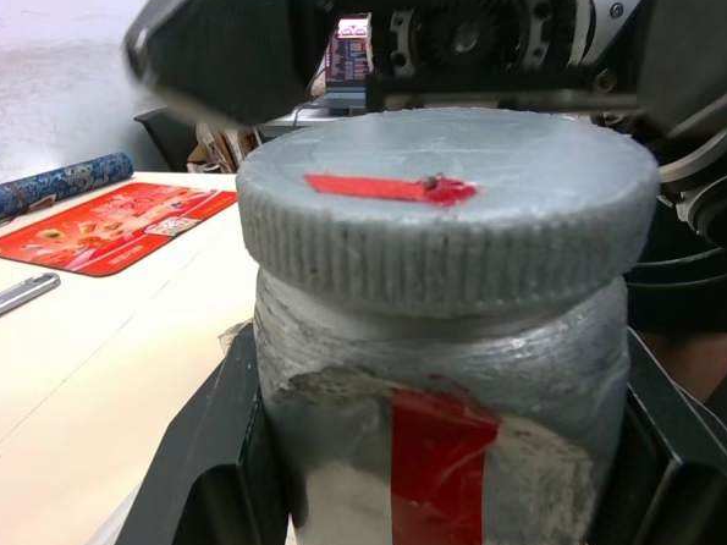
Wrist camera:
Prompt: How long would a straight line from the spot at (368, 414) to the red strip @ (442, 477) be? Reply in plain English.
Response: The spot at (368, 414) and the red strip @ (442, 477) are 0.5 in apart.

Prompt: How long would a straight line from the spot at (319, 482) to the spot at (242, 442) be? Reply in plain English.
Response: The spot at (319, 482) and the spot at (242, 442) are 0.5 in apart.

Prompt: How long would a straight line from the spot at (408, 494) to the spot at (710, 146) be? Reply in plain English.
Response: The spot at (408, 494) and the spot at (710, 146) are 11.0 in apart.

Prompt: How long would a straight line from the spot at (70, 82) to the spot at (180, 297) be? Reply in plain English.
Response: The spot at (70, 82) and the spot at (180, 297) are 28.1 in apart.

